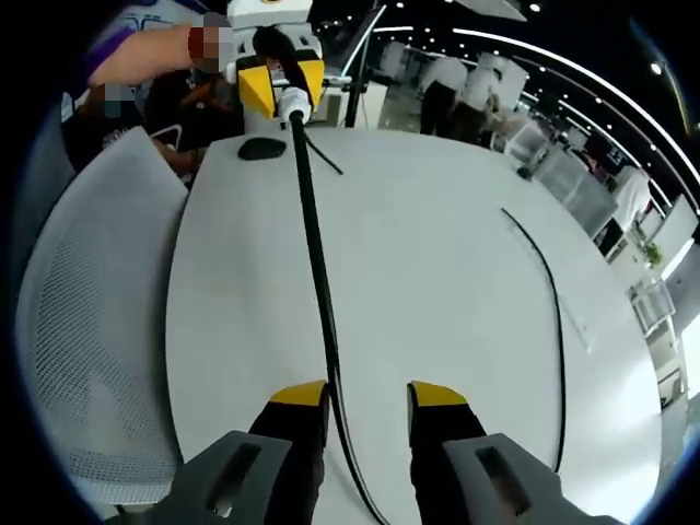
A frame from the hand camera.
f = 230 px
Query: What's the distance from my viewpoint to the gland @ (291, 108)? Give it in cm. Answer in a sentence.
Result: The camera is 10.5cm from the gland @ (291, 108).
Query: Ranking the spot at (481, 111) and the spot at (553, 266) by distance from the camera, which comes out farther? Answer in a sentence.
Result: The spot at (481, 111) lies farther out.
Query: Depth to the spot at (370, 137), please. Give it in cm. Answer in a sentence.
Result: I'd say 53.9cm.
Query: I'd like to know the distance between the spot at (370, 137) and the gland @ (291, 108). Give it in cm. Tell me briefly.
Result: Roughly 51.0cm.
